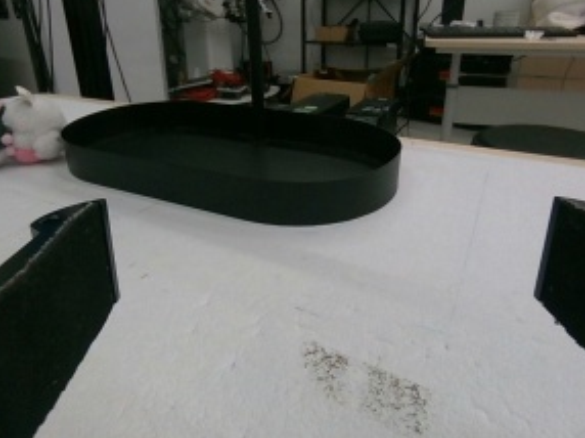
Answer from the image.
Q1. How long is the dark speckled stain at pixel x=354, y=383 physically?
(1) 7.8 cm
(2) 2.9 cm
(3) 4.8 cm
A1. 3

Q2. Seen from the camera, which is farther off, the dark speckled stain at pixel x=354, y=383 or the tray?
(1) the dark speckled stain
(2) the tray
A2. 2

